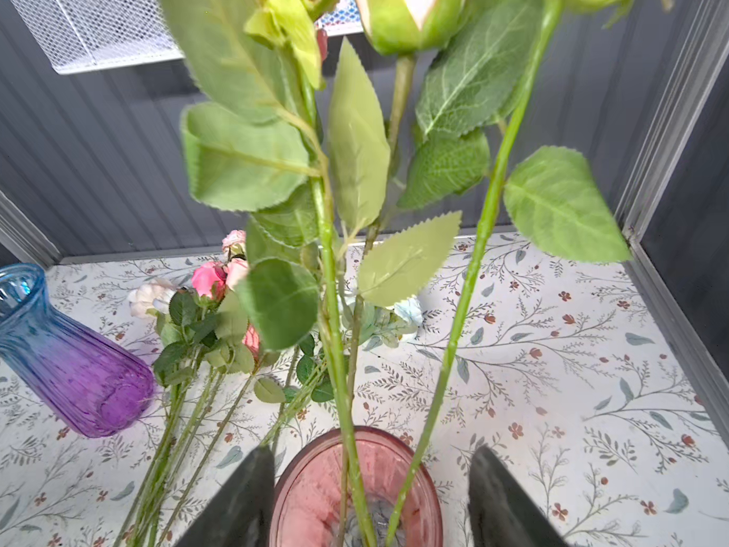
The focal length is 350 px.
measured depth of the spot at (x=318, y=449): 9 in
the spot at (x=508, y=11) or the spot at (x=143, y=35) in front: the spot at (x=508, y=11)
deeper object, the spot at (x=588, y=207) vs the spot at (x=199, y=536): the spot at (x=588, y=207)
